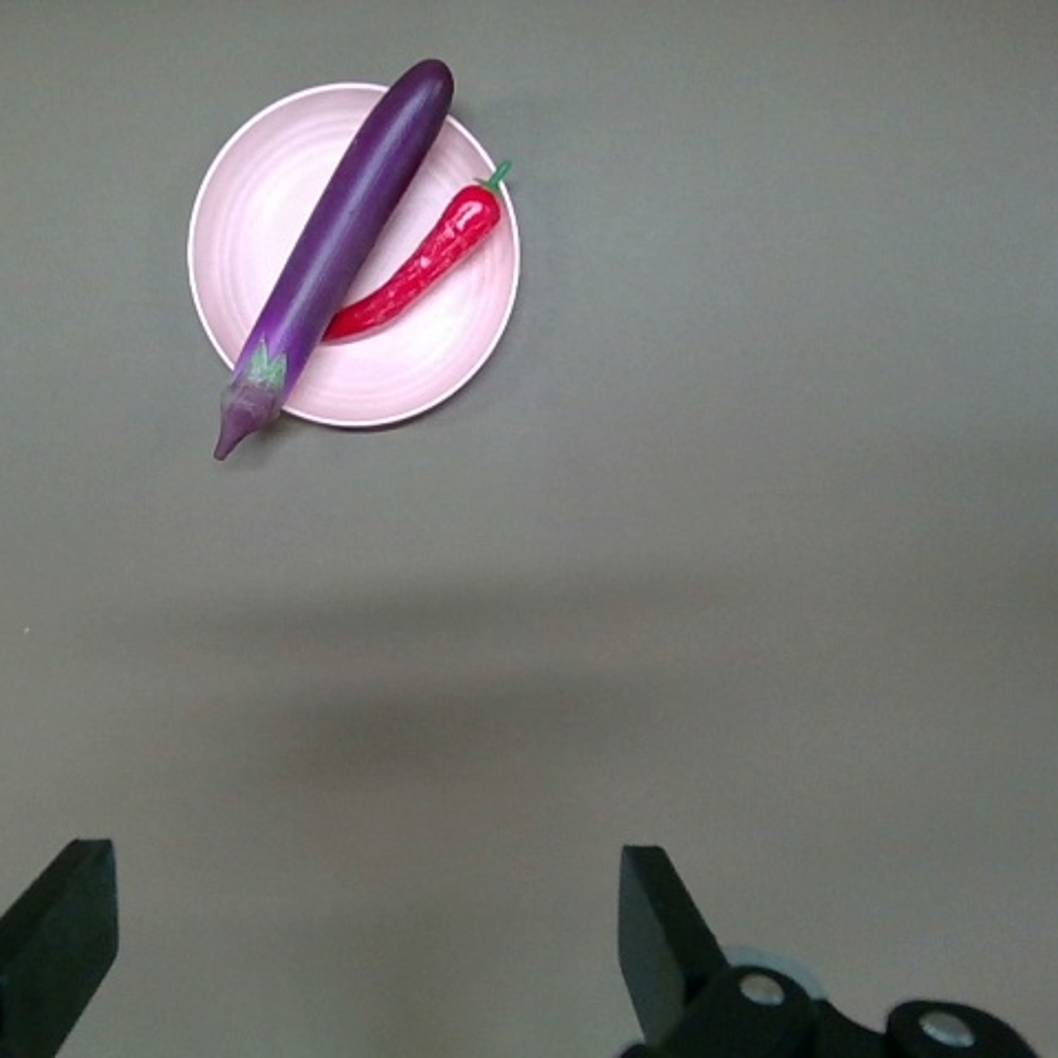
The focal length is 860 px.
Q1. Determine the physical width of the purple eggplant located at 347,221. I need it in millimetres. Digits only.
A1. 36

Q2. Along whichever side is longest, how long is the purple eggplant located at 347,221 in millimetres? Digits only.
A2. 254

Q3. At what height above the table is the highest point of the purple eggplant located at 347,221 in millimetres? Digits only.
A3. 60

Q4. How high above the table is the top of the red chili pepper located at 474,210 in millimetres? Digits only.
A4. 35

